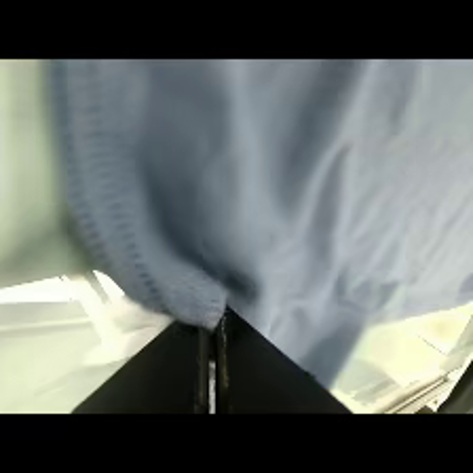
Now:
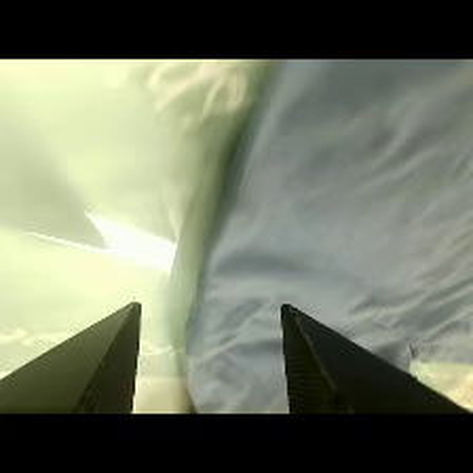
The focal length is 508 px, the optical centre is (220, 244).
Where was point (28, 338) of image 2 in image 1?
out of view
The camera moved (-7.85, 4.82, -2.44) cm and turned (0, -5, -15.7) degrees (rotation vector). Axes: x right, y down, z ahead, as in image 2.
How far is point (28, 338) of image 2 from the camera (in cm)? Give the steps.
Match in image 1: out of view, so can't triangulate
Depth by eye ≈ 19.1 cm
